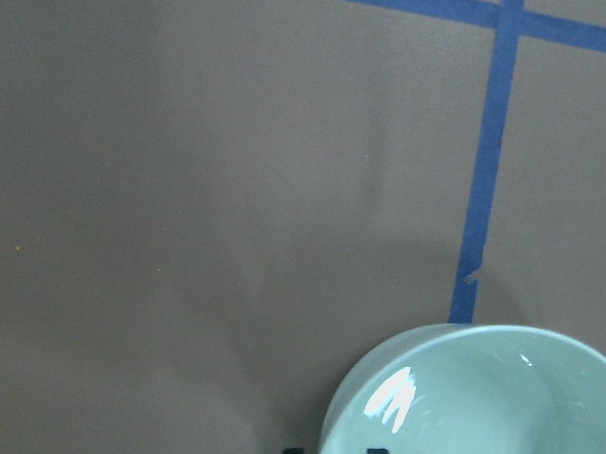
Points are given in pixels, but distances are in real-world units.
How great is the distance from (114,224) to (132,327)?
0.131ft

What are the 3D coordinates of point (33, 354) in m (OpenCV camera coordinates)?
(-0.102, 0.049, 0.173)

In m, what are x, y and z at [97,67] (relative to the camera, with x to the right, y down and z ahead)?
(-0.076, -0.059, 0.168)

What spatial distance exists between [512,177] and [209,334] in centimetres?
13.5

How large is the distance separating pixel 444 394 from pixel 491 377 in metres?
0.020

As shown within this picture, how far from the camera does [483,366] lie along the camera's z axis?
18.2 centimetres

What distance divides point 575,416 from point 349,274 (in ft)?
0.344

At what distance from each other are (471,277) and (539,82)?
0.082m

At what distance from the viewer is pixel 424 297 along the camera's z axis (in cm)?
18.3

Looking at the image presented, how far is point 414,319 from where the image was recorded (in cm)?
18.3

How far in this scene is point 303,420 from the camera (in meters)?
0.182

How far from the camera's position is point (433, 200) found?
7.09 inches

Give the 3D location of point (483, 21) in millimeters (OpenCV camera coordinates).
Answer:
(70, -81, 177)

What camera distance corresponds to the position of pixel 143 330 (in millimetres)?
175

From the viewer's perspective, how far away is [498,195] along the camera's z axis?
0.182 m

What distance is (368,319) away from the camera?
0.181 meters

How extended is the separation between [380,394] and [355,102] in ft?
0.377

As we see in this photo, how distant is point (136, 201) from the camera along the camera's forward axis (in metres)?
0.172
